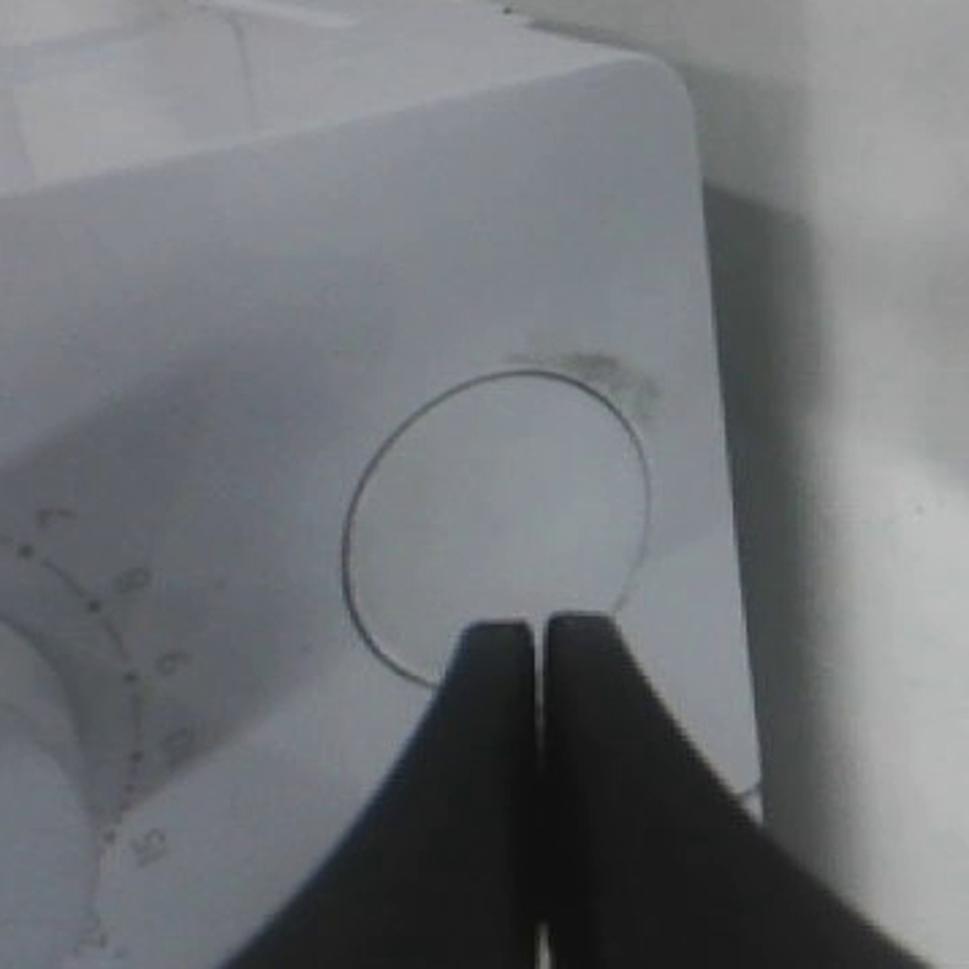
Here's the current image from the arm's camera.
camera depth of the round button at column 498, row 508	14 cm
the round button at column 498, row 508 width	3 cm
